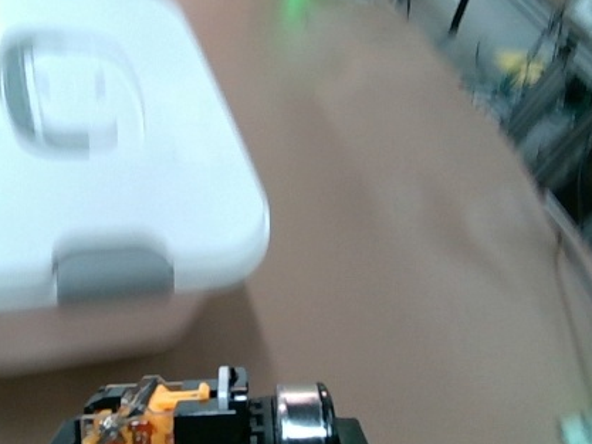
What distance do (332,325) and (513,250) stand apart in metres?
0.315

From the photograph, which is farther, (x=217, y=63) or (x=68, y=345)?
(x=217, y=63)

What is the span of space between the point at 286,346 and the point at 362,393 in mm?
80

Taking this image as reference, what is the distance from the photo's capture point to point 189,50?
0.454 m

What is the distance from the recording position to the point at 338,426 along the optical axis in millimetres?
146

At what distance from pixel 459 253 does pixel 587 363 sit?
182 mm

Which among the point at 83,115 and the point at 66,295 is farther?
the point at 83,115

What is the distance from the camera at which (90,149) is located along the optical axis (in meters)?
0.344

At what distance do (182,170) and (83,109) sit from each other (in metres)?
0.081

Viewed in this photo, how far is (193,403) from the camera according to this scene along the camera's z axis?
0.469 ft

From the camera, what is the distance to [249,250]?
35.2 cm

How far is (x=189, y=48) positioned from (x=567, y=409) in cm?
51.2

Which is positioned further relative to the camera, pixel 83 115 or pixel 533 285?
pixel 533 285

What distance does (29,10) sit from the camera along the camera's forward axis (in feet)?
1.345

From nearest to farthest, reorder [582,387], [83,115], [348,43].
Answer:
[83,115], [582,387], [348,43]

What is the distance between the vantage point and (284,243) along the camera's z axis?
58.0cm

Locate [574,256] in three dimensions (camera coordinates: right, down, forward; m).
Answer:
(0.372, 0.046, 0.770)

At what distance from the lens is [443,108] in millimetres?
911

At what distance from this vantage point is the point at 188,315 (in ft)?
1.360

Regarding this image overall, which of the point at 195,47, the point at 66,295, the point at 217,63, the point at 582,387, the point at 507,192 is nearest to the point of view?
the point at 66,295

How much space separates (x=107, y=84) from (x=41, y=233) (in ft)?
0.474

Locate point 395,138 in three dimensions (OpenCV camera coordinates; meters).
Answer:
(0.139, -0.118, 0.797)

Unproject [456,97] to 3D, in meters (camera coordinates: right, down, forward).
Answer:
(0.268, -0.210, 0.956)
